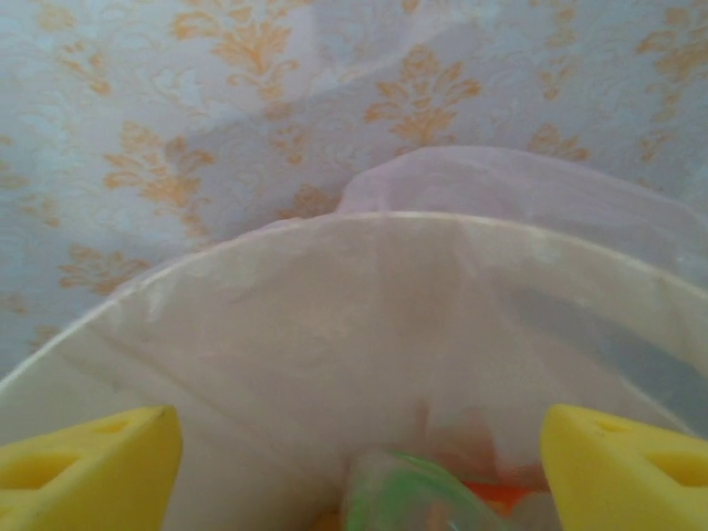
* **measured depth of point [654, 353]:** 13 cm
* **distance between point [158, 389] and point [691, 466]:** 17 cm
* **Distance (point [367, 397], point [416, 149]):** 14 cm
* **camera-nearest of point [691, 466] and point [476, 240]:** point [691, 466]
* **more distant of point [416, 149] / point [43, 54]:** point [416, 149]
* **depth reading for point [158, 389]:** 17 cm
